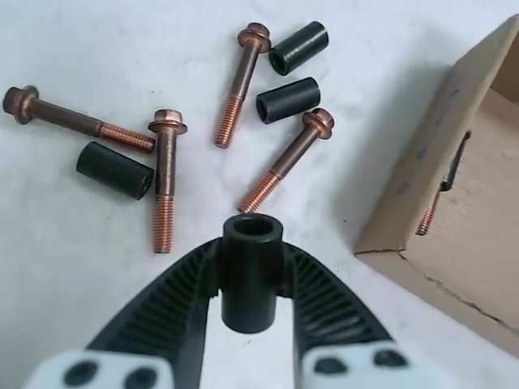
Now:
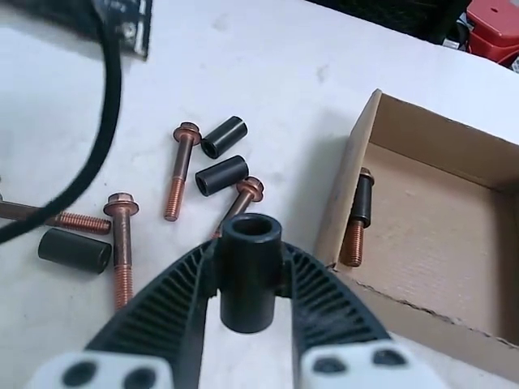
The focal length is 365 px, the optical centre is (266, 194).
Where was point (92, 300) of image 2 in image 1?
[131, 226]
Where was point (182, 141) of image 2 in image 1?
[246, 48]
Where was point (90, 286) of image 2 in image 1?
[129, 210]
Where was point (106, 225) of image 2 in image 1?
[150, 144]
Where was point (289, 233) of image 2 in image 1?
[353, 184]
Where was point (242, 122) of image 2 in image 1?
[324, 31]
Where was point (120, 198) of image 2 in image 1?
[168, 116]
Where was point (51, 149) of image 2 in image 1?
[93, 36]
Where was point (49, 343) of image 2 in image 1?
[85, 265]
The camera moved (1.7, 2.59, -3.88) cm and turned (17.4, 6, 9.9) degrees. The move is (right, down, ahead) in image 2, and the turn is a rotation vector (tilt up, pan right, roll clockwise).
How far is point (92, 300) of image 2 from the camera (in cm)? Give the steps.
Match in image 1: (131, 226)
Lens distortion: small
Corrected for the turn = (131, 226) rotated by (-17.4, -6, -9.9) degrees = (90, 379)
Parallax in y = 379 − 300 = 79 px
Pixels from centre = 379 − 194 = 185 px
Depth = (focal length × move down − pixels from centre × move ahead) ÷ parallax = (365 × 2.59 − 185 × (-3.88)) ÷ 79 = (945.35 − (-717.8)) ÷ 79 = 1663.15 ÷ 79 = 21.1 cm
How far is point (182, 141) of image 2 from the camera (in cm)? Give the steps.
Match in image 1: (246, 48)
Lens distortion: small
Corrected for the turn = (246, 48) rotated by (-17.4, -6, -9.9) degrees = (196, 173)
Parallax in y = 173 − 141 = 32 px
Pixels from centre = 173 − 194 = -21 px
Depth = (focal length × move down − pixels from centre × move ahead) ÷ parallax = (365 × 2.59 − (-21) × (-3.88)) ÷ 32 = (945.35 − 81.48) ÷ 32 = 863.87 ÷ 32 = 27.0 cm
